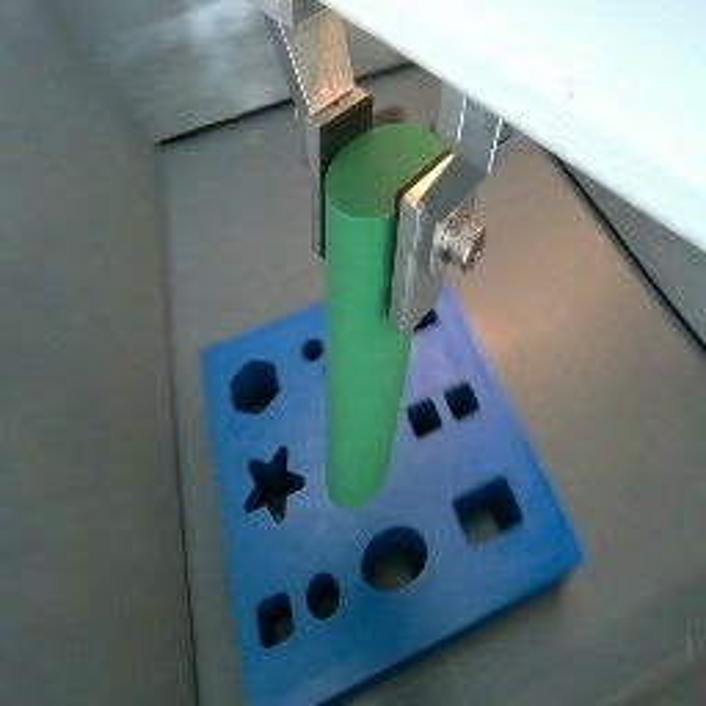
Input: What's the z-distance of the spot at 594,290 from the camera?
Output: approximately 44.6 cm
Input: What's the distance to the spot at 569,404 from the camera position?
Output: approximately 39.0 cm
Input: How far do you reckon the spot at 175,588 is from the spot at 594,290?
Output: approximately 44.7 cm
